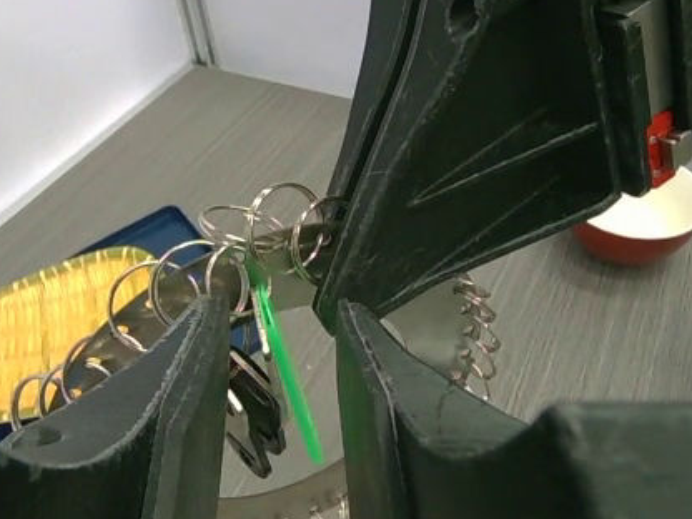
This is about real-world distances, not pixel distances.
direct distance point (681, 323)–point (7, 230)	67.6cm.
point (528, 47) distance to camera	14.8cm.
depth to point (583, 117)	15.4cm.
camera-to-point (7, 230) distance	70.3cm.
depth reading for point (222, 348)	12.7cm.
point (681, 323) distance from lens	55.9cm.
